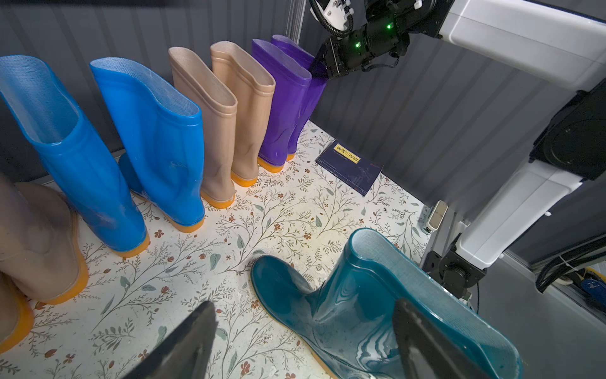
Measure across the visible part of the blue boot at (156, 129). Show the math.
Physical size: about 28.3 cm
Edges: (137, 63), (187, 232)
Size in pixels = sqrt((187 - 137)^2 + (232 - 63)^2) = 176 px
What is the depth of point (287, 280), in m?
0.38
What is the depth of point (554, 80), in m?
0.25
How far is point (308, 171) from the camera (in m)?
0.65
